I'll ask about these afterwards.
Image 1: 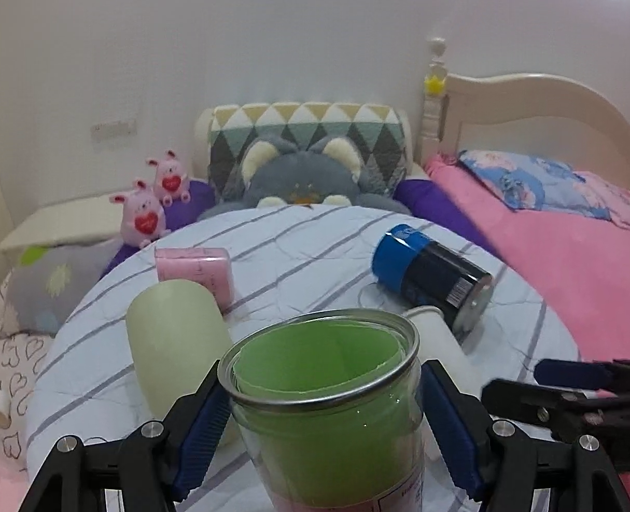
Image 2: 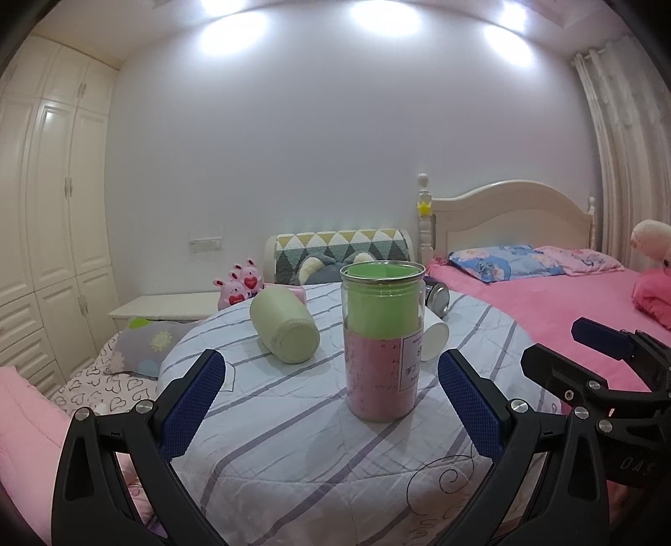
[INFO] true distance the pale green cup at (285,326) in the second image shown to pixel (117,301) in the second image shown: 203 centimeters
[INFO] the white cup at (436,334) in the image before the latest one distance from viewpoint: 19 centimeters
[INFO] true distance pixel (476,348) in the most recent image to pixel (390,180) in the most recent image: 121 centimeters
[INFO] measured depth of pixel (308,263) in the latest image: 115 centimeters
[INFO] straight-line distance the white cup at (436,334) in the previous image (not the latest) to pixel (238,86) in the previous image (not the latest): 115 centimeters
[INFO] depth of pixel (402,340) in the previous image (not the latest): 10 centimeters
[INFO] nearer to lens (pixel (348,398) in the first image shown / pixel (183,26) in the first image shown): Pixel (348,398) in the first image shown
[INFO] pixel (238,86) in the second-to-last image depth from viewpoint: 104 centimeters
